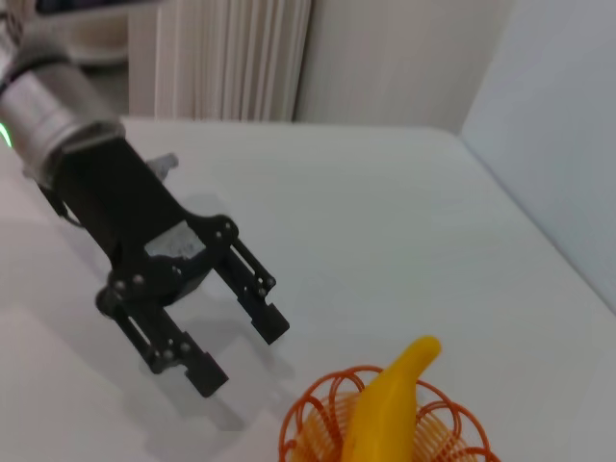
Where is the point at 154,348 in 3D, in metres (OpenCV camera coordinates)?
(-0.077, 0.056, 0.281)

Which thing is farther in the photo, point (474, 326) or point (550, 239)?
point (550, 239)

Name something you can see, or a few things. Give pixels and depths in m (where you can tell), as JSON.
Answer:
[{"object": "banana", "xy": [386, 413]}, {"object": "basket", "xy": [313, 423], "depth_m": 0.326}, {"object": "curtain", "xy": [232, 58], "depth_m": 1.590}]

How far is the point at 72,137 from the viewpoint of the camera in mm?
291

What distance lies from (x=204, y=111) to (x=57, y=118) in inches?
54.57

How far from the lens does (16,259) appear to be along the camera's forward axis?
1.392 ft

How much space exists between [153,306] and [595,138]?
1.381 ft

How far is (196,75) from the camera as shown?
5.097 feet

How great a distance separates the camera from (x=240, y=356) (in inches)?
15.38

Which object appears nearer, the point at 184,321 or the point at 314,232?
the point at 184,321

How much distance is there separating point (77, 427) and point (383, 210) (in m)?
0.326

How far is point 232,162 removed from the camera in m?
0.574

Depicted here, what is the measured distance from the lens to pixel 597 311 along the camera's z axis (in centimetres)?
49.3

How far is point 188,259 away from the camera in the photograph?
0.294m

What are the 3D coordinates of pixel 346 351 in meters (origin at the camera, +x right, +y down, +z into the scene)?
(0.023, 0.084, 0.409)

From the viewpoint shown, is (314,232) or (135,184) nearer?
(135,184)

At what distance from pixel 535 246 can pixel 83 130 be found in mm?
418

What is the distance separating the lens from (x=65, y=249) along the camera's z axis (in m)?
0.441
